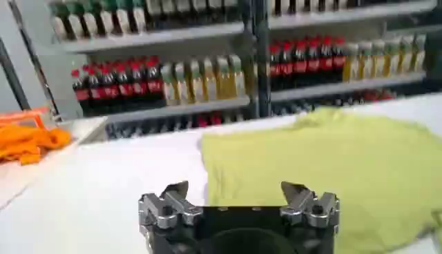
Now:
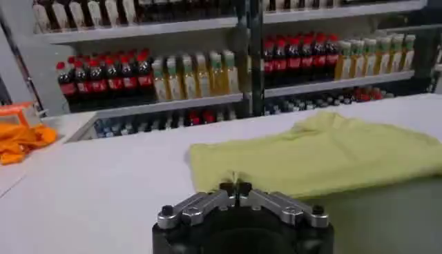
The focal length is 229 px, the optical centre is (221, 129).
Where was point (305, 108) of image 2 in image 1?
[313, 110]
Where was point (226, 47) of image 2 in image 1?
[232, 52]
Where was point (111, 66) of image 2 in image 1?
[122, 73]
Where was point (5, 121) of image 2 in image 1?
[24, 124]
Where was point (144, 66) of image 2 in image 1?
[154, 72]
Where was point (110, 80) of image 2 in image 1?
[121, 86]
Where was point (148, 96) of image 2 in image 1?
[157, 101]
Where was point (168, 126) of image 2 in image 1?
[176, 129]
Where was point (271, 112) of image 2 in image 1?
[278, 114]
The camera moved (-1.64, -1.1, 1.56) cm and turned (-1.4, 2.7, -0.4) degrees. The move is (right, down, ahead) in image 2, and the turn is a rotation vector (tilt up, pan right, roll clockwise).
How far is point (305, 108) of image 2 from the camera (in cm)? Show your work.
Match in image 1: (313, 110)
Lens distortion: small
Without the rotation = (313, 110) rotated by (1.4, -2.7, 0.4) degrees = (301, 105)
Parallax in x = 301 - 305 = -4 px, too small to triangulate
Estimated depth: about 130.6 cm
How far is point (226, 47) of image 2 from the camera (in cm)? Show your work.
Match in image 1: (232, 52)
Lens distortion: small
Without the rotation = (232, 52) rotated by (1.4, -2.7, 0.4) degrees = (222, 46)
Parallax in x = 222 - 226 = -4 px, too small to triangulate
Estimated depth: about 135.3 cm
